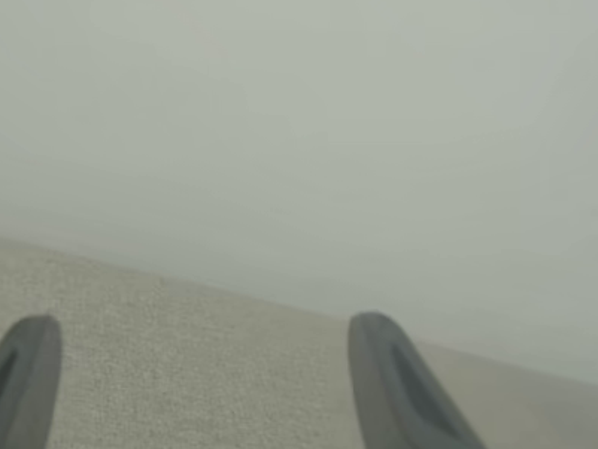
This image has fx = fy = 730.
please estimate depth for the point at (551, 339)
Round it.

About 77 centimeters.

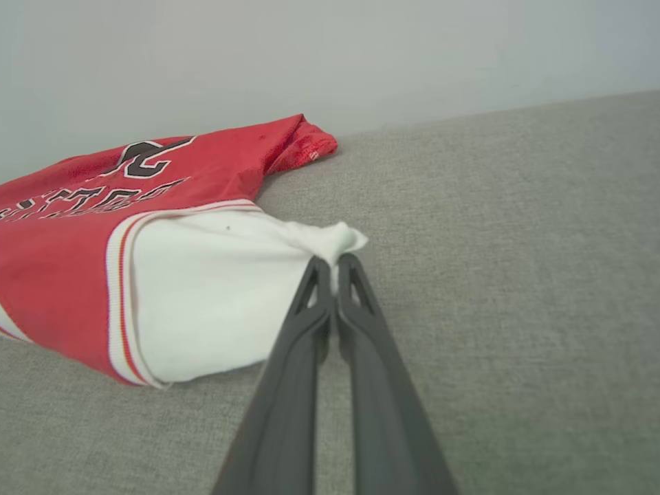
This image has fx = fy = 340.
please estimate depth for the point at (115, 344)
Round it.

About 15 centimeters.

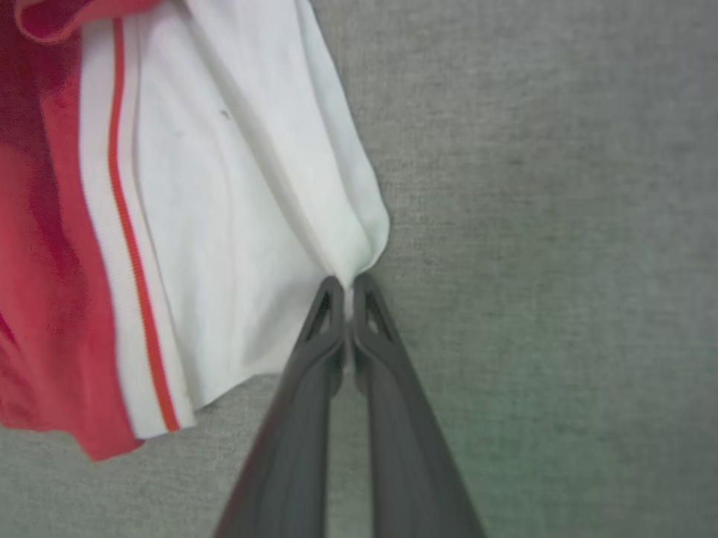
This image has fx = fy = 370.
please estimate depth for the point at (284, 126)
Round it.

About 10 centimeters.

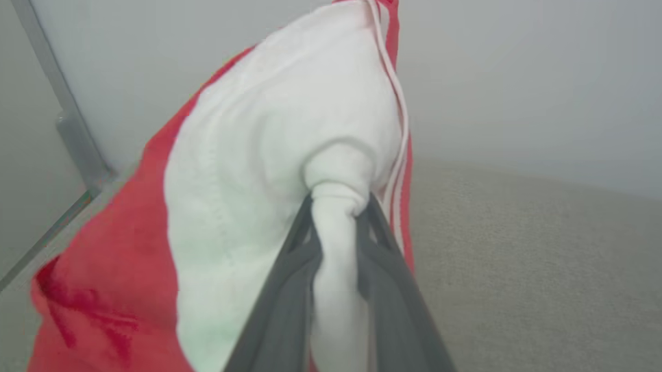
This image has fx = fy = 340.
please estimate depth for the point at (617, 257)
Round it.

About 28 centimeters.

